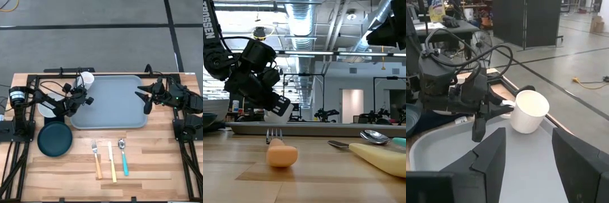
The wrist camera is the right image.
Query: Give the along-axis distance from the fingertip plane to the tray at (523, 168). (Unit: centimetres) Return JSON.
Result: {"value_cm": 22.9}
